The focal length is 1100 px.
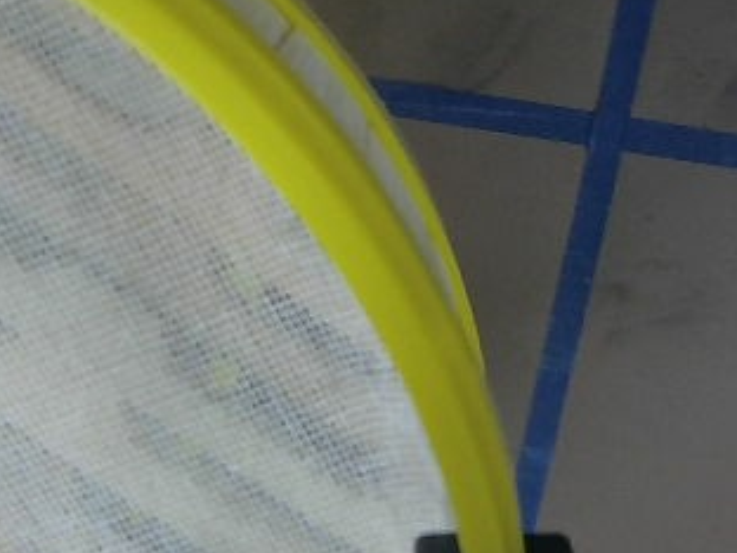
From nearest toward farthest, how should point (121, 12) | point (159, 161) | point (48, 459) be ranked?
point (121, 12) < point (159, 161) < point (48, 459)

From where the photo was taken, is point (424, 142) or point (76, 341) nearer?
point (76, 341)

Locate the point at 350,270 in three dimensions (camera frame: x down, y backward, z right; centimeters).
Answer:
(-0.1, -11.7, -0.2)

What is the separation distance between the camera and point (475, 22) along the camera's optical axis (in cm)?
29.4

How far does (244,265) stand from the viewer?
15.2 centimetres

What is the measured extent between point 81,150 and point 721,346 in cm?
23.3

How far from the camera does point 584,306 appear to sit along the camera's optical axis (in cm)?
32.4

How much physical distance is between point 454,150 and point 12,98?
0.17 metres

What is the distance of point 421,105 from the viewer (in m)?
0.30

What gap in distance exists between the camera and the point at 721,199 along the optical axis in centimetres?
31.1

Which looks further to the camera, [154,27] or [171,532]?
[171,532]

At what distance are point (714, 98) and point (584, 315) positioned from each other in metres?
0.07

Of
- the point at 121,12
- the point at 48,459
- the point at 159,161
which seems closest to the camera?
the point at 121,12

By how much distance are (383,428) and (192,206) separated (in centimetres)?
4.1

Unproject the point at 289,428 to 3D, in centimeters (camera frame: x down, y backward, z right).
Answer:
(2.2, -16.0, -1.1)

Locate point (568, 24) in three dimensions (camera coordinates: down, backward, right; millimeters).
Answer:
(-68, -294, 54)

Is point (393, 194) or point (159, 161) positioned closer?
point (393, 194)

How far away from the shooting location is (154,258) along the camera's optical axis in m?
0.15

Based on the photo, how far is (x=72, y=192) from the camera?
153mm

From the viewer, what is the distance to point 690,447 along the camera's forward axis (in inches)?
13.42

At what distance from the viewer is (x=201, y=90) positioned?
0.363 ft

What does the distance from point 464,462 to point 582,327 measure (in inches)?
8.20
